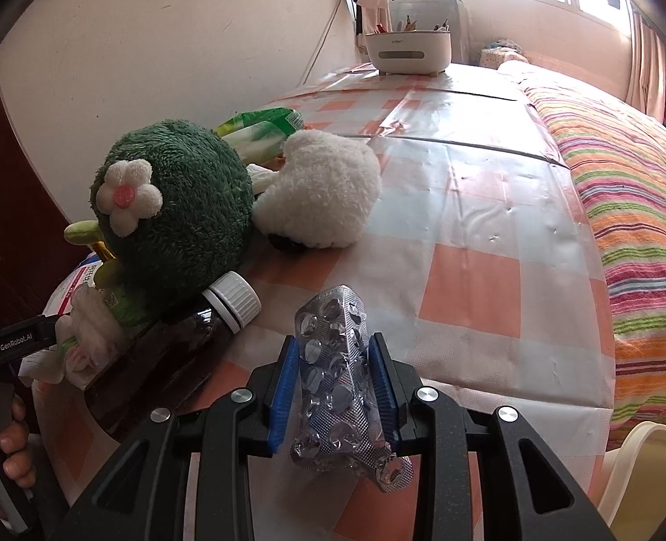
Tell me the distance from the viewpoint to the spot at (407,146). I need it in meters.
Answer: 0.257 m
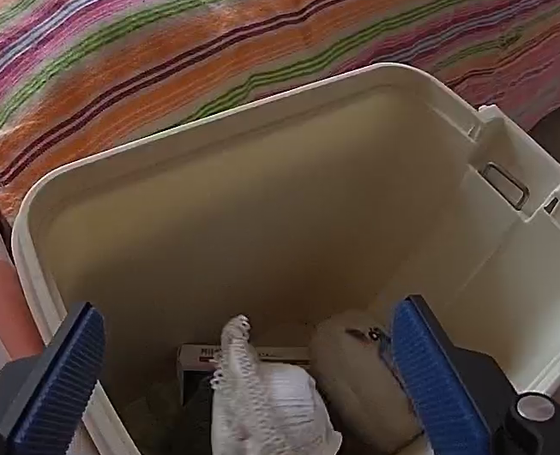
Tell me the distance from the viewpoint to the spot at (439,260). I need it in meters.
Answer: 0.296 m
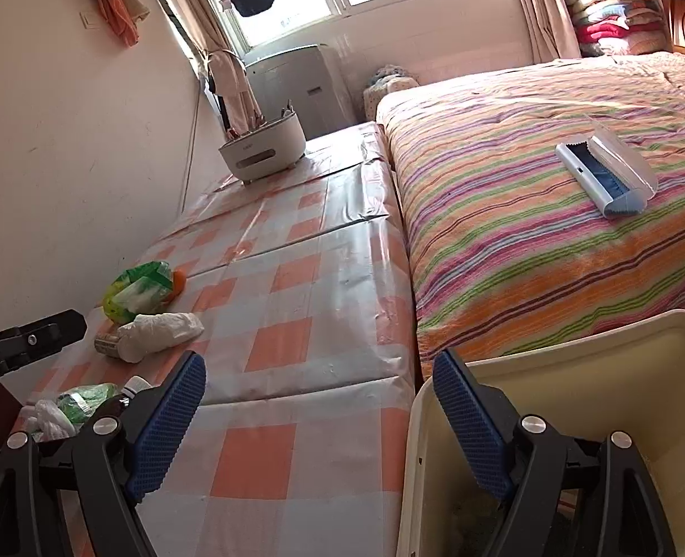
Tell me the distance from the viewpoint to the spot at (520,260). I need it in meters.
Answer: 0.255 m
